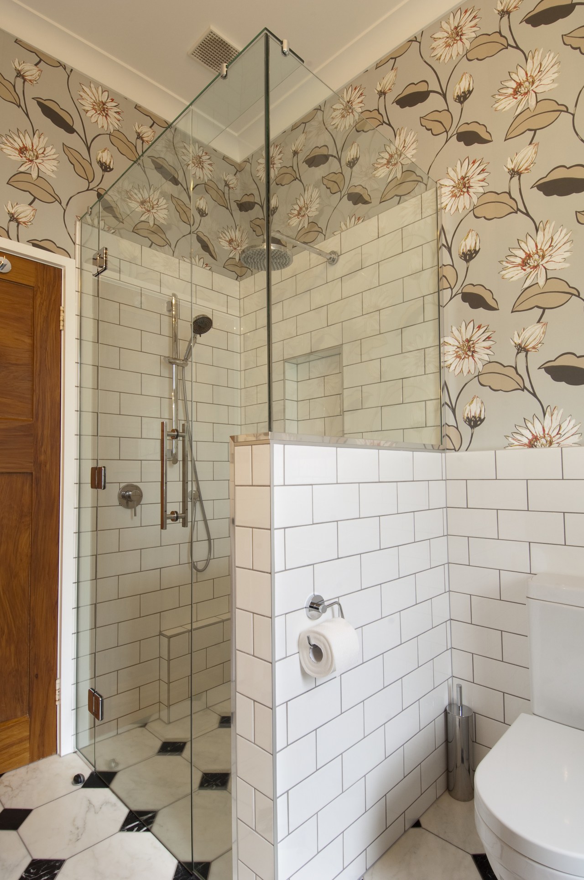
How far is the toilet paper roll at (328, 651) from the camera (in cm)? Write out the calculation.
Opposite edges: (298, 647), (359, 647)
True span ≈ 14.3 cm
Apparent span = 359 − 298 = 61 px
Focal length ≈ 480 px
Depth = focal length × true span / apparent span = 480 × 14.3 / 61 = 112.5 cm
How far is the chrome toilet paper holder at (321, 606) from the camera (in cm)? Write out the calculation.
Opposite edges: (305, 607), (341, 607)
True span ≈ 9.2 cm
Apparent span = 341 − 305 = 36 px
Depth = focal length × true span / apparent span = 480 × 9.2 / 36 = 122.7 cm
